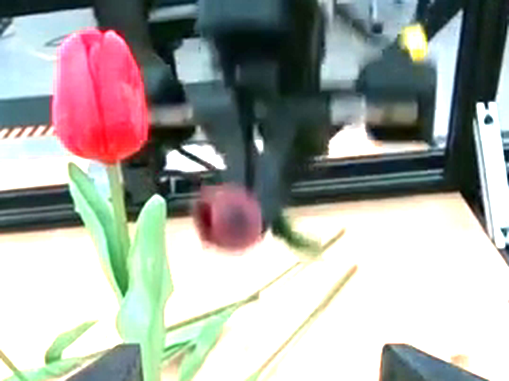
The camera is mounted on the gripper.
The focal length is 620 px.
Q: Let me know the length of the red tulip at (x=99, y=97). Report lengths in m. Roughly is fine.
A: around 0.05 meters
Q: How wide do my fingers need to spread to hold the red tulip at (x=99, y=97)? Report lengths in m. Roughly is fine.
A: Maybe 0.03 meters.
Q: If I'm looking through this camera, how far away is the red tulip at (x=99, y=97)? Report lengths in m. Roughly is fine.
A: 0.22 meters, roughly.
